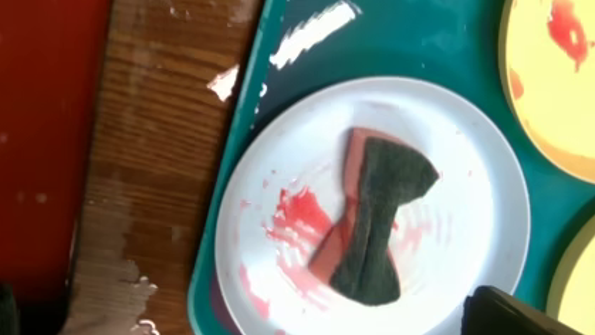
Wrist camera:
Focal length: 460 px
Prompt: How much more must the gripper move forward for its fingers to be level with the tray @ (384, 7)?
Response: about 20.1 cm

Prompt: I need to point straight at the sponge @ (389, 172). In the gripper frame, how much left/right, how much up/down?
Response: right by 8.4 cm; down by 5.6 cm

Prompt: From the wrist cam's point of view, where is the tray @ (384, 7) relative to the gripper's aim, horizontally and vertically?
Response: right by 8.2 cm; up by 2.6 cm

